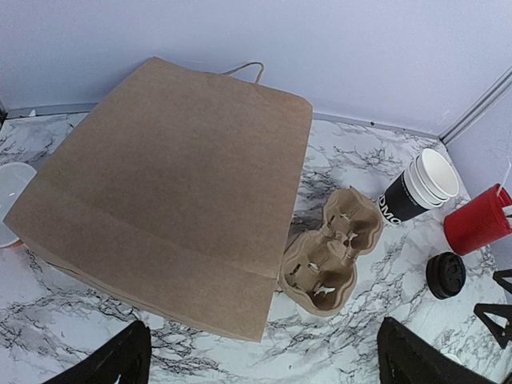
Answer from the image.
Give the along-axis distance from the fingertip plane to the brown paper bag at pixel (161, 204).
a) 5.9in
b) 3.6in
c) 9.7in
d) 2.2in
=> a
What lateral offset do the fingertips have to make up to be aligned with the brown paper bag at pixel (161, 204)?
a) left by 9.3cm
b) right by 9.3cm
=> a
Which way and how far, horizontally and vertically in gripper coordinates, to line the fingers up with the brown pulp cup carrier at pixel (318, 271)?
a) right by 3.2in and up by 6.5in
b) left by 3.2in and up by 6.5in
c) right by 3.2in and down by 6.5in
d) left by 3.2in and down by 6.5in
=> c
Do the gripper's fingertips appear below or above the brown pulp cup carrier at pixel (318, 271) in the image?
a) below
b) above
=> a
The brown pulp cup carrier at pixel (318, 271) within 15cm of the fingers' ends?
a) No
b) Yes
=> a
